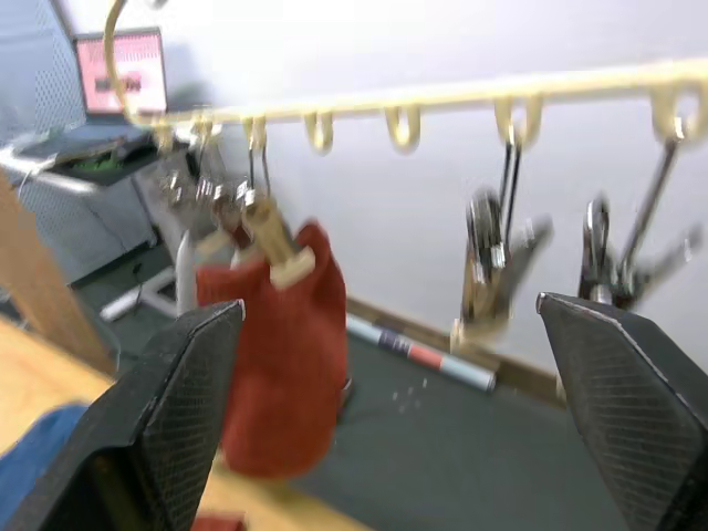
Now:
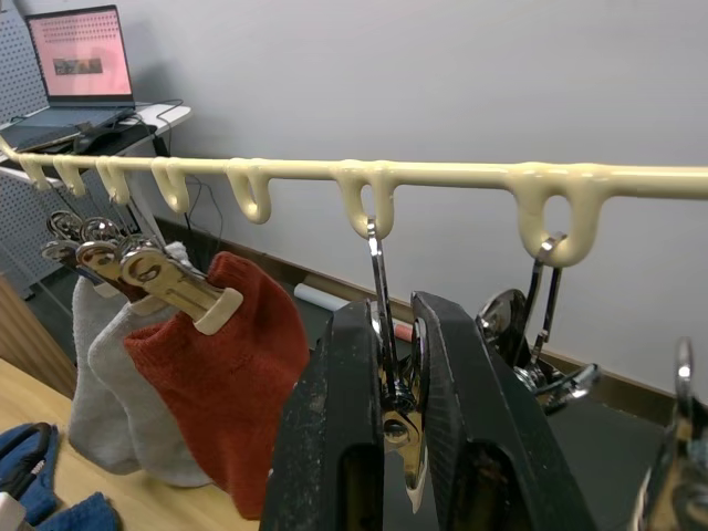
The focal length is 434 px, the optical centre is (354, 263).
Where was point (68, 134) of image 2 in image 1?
[105, 146]
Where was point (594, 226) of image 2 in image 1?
moved
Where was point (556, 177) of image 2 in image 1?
moved
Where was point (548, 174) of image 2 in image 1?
moved
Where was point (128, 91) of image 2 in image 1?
[164, 108]
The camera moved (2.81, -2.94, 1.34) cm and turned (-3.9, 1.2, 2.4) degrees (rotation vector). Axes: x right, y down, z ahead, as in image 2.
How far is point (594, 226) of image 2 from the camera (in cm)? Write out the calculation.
Match in image 1: it moved, so can't triangulate
Estimated depth ≈ 8.7 cm
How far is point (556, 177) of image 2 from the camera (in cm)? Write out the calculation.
Match in image 1: it moved, so can't triangulate
Estimated depth ≈ 8.4 cm
